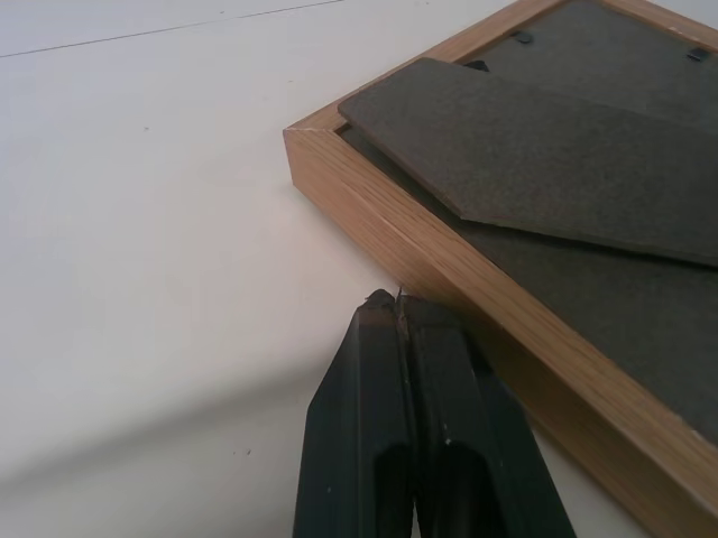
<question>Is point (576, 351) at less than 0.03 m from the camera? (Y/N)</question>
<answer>N</answer>
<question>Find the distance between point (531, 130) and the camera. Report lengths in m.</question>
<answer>0.107 m</answer>
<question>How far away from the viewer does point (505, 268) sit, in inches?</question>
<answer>3.5 in</answer>
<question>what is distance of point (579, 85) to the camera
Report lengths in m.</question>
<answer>0.135 m</answer>
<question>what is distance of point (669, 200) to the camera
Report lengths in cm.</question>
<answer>9.9 cm</answer>
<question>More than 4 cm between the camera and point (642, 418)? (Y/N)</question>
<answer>Y</answer>
